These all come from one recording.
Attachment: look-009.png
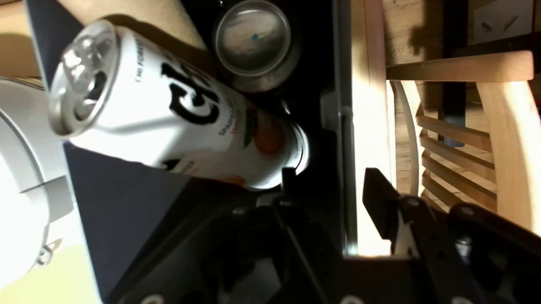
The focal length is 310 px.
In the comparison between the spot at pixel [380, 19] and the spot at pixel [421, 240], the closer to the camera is the spot at pixel [421, 240].
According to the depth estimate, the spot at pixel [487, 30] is 91.1 cm from the camera.
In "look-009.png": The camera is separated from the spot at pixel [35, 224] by 34.0 cm.
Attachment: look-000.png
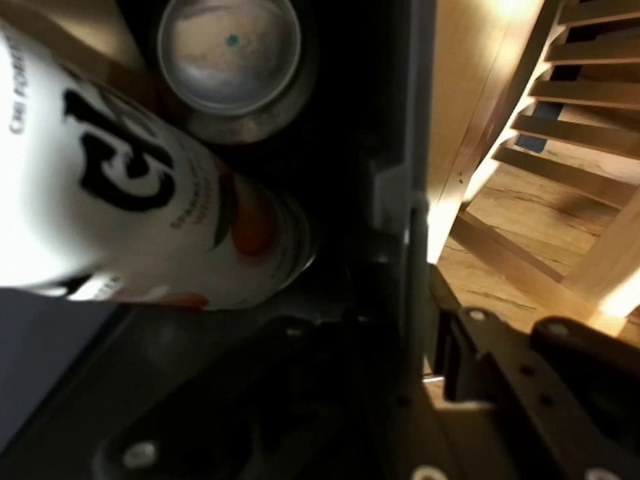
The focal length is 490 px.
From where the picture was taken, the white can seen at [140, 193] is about 12.9 cm away.
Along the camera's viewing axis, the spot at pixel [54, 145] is 10.5 cm out.
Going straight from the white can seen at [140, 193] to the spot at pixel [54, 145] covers 2.7 cm.
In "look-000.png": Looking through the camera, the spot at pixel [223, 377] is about 10.0 cm away.
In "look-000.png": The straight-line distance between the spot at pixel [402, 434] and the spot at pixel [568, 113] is 60.8 cm.
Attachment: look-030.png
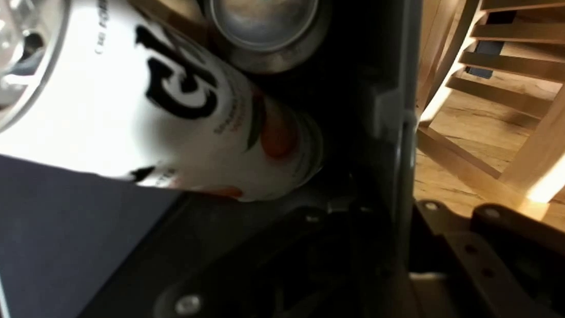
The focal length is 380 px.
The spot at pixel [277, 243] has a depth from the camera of 10.7 cm.
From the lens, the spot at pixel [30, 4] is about 10.0 cm away.
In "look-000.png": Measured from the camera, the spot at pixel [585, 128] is 52.8 cm away.
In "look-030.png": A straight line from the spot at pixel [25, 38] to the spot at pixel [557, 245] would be 15.3 cm long.
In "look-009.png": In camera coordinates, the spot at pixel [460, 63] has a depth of 41.8 cm.
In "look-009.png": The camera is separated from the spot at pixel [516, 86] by 34.3 cm.
